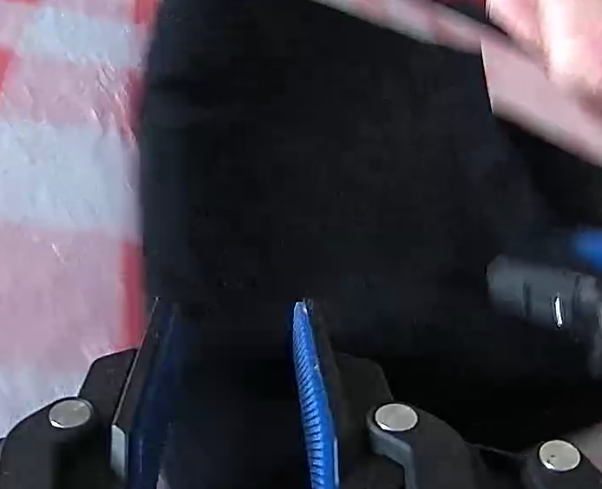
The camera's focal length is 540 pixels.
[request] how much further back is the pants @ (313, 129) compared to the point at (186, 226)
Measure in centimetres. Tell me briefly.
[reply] Roughly 5.5 cm.
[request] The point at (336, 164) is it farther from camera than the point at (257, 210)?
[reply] yes
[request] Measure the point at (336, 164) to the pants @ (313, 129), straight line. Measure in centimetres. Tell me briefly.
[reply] Around 2.1 cm.
